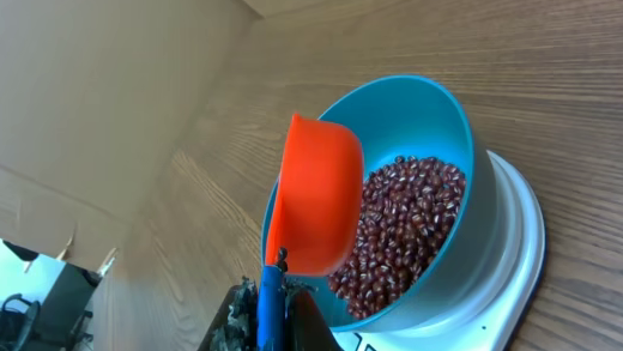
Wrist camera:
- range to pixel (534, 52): 322 mm
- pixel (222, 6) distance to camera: 919 mm
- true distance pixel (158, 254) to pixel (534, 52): 670 mm
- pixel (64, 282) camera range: 3165 mm
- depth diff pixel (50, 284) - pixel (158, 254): 2300 mm
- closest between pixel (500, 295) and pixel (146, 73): pixel (500, 295)
